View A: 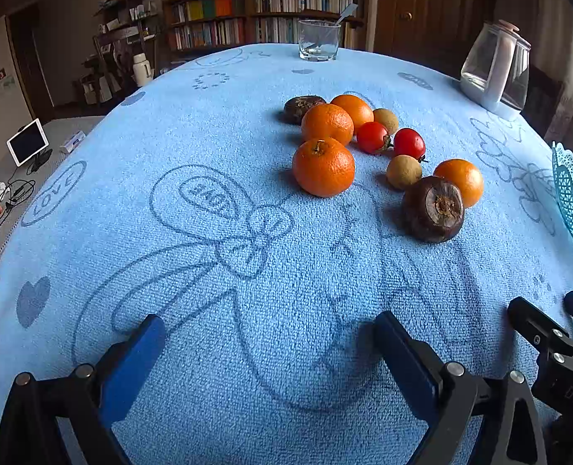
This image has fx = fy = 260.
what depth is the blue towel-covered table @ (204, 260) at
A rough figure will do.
126 millimetres, roughly.
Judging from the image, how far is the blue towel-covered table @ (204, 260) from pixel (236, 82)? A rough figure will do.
Looks like 254 millimetres.
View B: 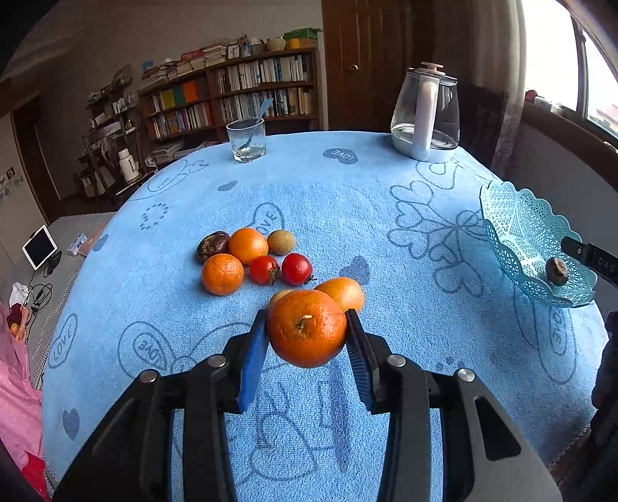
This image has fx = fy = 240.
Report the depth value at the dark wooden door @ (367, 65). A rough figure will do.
About 1310 millimetres from the camera.
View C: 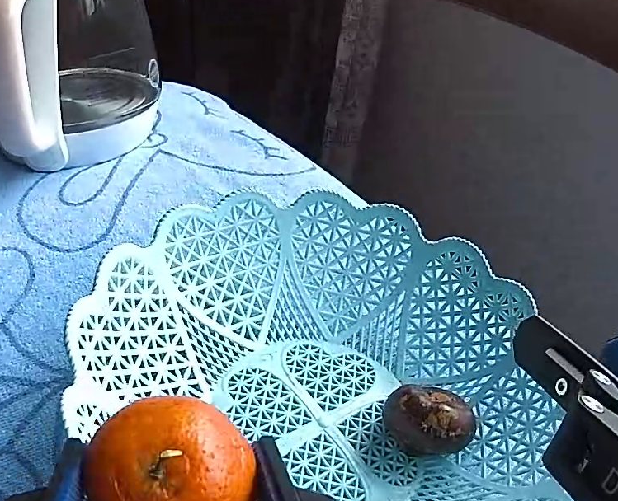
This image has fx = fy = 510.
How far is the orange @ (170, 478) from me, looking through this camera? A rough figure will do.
Estimated at 89 millimetres.
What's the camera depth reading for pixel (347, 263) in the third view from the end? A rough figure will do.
Maybe 128 millimetres.
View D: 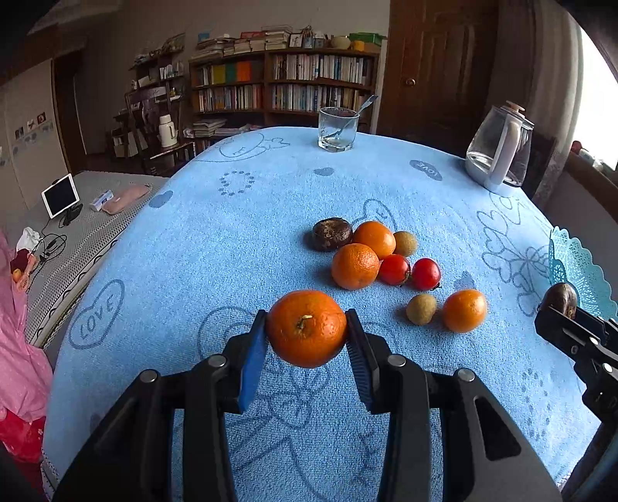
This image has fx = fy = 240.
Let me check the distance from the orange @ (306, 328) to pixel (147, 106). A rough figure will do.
About 2187 millimetres, straight-line.
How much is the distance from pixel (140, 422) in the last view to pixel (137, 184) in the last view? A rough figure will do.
The distance is about 1382 millimetres.
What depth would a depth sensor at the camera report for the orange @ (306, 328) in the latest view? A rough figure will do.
Looks like 97 millimetres.
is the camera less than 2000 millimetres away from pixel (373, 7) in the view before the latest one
Yes
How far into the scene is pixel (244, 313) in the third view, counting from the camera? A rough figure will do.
About 251 millimetres.
